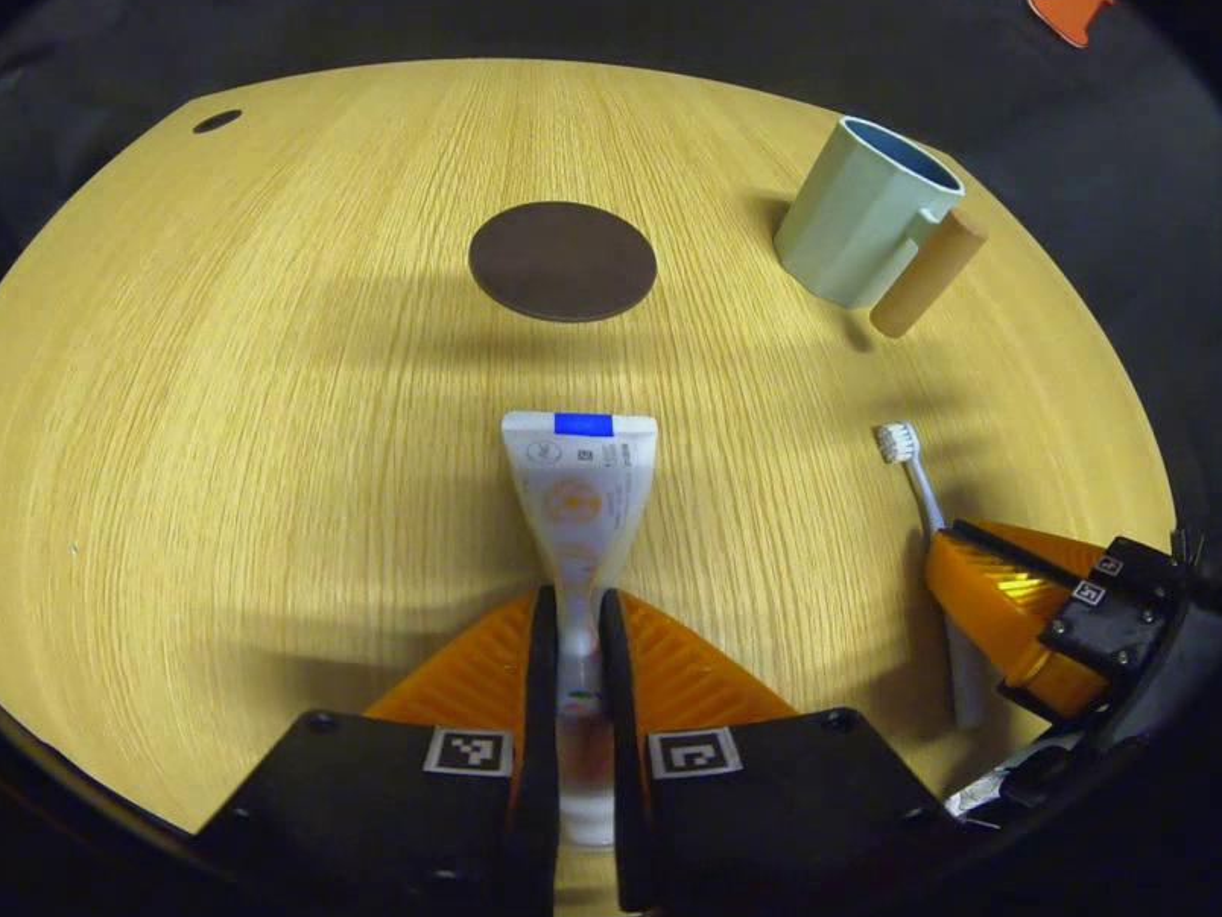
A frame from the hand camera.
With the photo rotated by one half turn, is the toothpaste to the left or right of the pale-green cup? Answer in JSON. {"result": "right"}
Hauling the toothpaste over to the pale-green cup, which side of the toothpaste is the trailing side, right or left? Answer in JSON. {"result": "left"}
